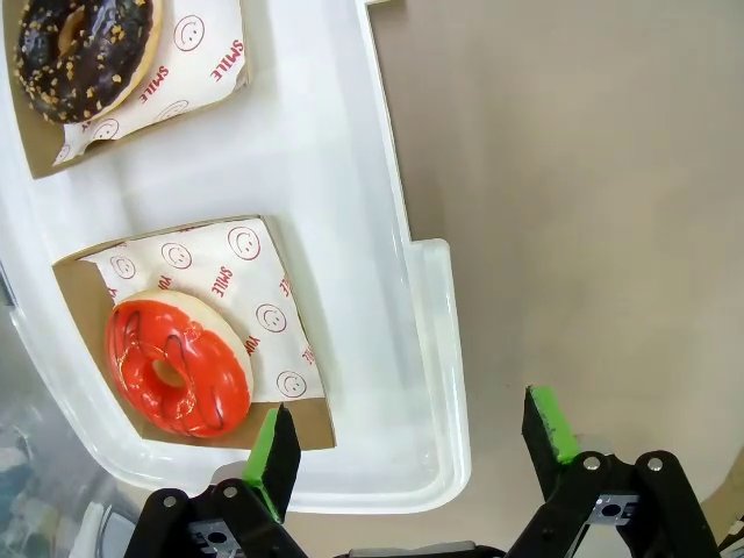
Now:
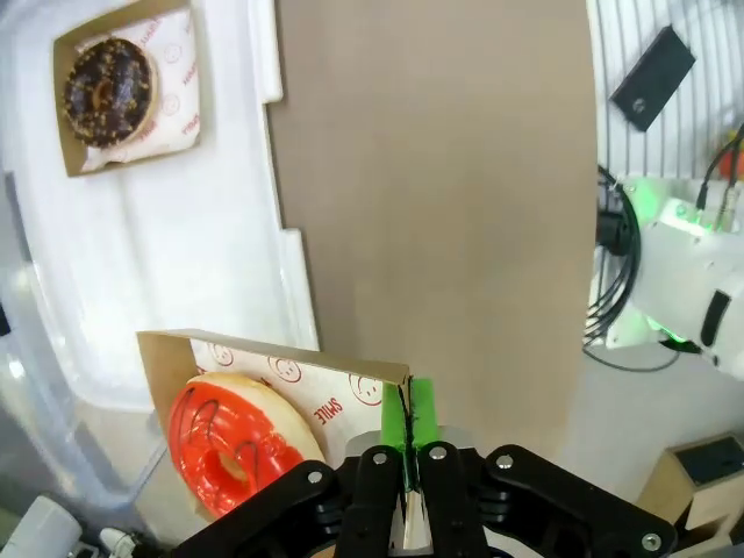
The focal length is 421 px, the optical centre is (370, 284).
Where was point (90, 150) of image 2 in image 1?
[67, 132]
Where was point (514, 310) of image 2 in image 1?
[725, 337]
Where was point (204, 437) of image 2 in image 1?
moved
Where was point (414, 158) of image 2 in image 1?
[626, 110]
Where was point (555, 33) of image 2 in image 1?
out of view
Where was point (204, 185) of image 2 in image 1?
[259, 166]
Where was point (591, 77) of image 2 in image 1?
out of view
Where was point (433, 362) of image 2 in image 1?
[619, 415]
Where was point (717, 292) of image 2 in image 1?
out of view
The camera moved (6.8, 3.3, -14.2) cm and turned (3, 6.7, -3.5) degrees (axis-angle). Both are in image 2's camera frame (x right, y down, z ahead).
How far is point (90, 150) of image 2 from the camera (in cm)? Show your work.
Match in image 1: (67, 132)
Lens distortion: too large to triangulate
Depth by eye ≈ 29.5 cm
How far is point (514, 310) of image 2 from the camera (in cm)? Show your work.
Match in image 1: (725, 337)
Lens distortion: too large to triangulate
Depth by eye ≈ 36.1 cm
